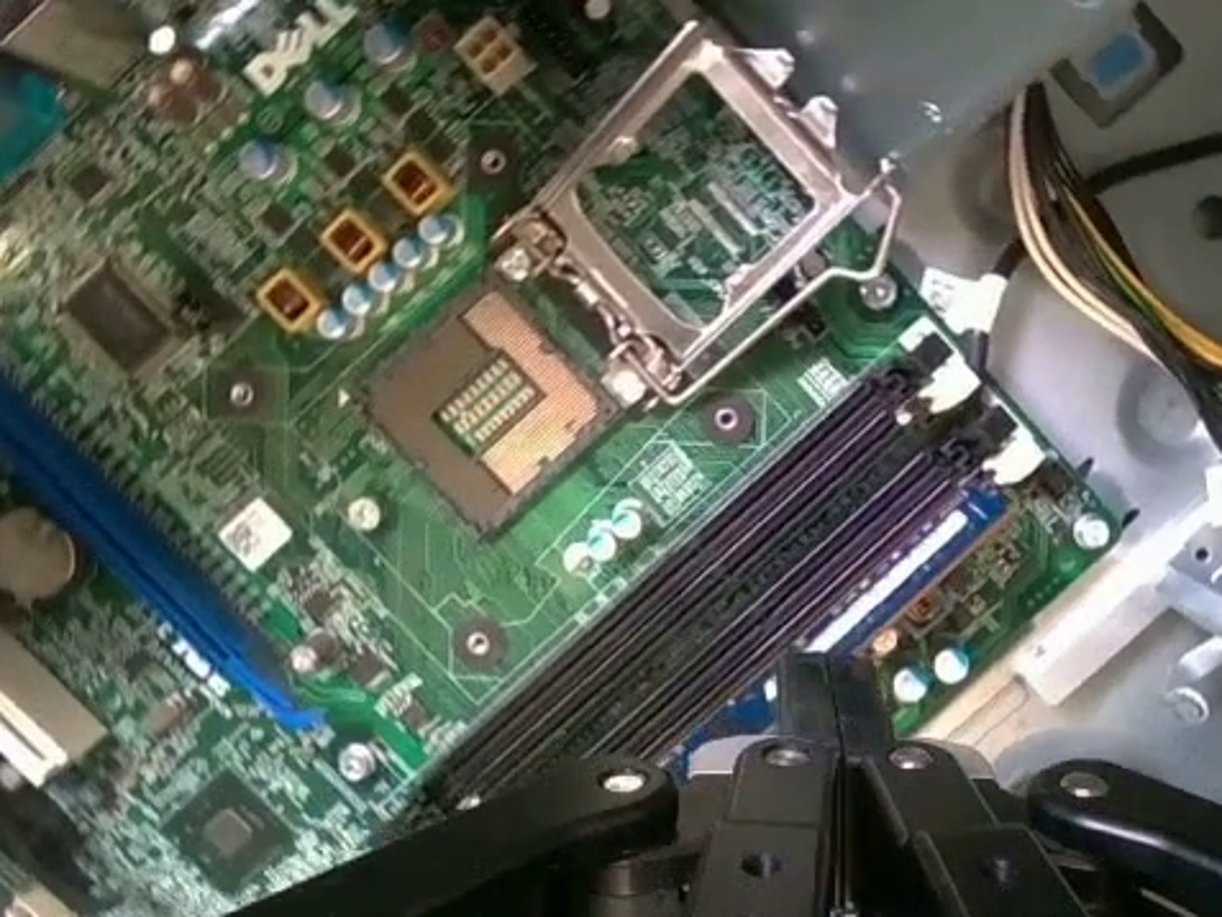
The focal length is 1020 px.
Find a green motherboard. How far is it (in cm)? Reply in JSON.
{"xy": [236, 285], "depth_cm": 21.9}
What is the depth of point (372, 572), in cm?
22.5
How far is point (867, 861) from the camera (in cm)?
11.4
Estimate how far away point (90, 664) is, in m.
0.23
